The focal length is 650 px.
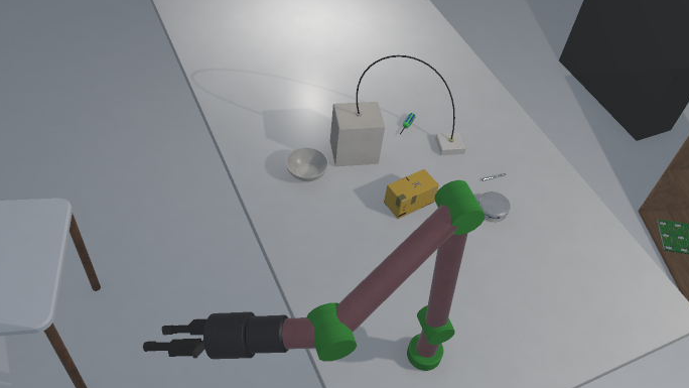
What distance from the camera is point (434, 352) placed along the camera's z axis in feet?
4.689

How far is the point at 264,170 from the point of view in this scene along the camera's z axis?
1806 mm

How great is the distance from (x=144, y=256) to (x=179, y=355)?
1.485m

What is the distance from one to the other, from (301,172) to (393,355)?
1.919 ft

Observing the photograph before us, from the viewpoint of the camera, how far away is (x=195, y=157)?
2.737m

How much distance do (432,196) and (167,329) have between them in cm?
88.1

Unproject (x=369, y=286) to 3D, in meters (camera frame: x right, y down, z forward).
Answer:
(0.038, 0.141, 0.991)

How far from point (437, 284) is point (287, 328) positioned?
1.133 feet

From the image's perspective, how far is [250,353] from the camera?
1.013m

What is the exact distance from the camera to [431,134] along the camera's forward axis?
195.5 centimetres

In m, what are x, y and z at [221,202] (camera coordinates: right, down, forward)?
(-0.486, 0.032, 2.596)

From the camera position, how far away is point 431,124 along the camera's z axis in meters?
1.983

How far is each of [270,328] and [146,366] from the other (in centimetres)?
131.2

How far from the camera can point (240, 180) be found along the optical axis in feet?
5.826

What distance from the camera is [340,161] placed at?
1.823 metres

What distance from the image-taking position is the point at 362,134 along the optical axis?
1753 millimetres

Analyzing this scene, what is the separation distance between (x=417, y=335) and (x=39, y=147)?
1.930 meters

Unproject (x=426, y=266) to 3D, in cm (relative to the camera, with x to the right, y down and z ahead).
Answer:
(20.8, 18.3, 164.1)
